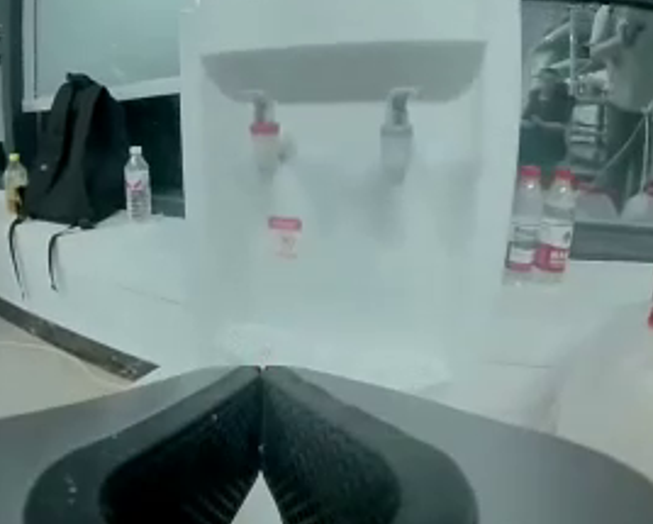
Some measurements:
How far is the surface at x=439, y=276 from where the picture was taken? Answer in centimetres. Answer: About 34.3 centimetres from the camera.
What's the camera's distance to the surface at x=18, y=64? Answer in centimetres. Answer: I'd say 103.3 centimetres.
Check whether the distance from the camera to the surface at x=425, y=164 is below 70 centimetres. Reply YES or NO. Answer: YES.
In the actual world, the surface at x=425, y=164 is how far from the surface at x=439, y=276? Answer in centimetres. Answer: Somewhere around 10.2 centimetres.
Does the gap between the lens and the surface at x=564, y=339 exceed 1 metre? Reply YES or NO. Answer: NO.
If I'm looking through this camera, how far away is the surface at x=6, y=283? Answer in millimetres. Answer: Around 967 millimetres.
